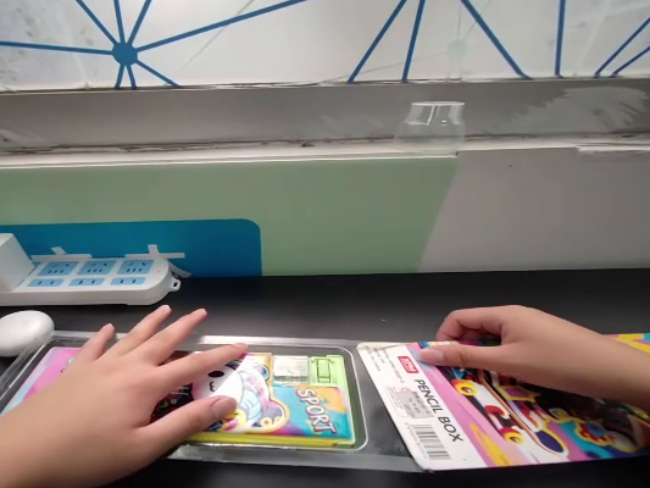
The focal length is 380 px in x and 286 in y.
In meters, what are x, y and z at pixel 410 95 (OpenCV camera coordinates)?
(0.080, -0.195, 0.426)

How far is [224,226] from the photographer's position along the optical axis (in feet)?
1.324

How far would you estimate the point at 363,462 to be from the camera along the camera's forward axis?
208 millimetres

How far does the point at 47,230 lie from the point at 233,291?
0.227 meters

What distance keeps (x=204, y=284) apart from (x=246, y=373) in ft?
0.816

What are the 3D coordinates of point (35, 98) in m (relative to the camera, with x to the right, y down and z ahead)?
(-0.284, -0.189, 0.348)

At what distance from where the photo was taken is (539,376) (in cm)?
26.4

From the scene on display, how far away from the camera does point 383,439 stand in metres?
0.225

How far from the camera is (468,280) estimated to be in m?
0.480

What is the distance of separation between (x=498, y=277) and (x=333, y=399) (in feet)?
1.025

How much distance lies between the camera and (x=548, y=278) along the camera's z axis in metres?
0.483

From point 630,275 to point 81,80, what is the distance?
62.6 centimetres

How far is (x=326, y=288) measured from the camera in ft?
1.598

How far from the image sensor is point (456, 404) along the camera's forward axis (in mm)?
263

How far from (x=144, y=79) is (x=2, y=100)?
14.4 cm

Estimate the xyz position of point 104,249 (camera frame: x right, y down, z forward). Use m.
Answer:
(-0.247, 0.008, 0.393)

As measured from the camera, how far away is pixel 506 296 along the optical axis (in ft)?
1.577
